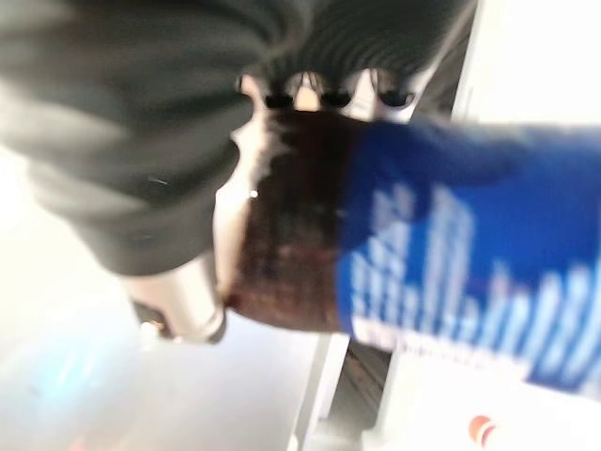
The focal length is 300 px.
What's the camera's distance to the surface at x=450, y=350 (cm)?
Looks like 7.4 centimetres.

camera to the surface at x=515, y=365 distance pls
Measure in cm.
It's roughly 6.9 centimetres from the lens.

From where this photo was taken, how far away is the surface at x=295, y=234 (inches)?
It's 3.2 inches away.

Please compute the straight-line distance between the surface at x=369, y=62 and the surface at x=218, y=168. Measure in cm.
Straight line: 4.7 centimetres.

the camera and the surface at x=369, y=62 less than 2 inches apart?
no

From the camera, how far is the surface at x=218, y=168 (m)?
Looks like 0.062 metres.

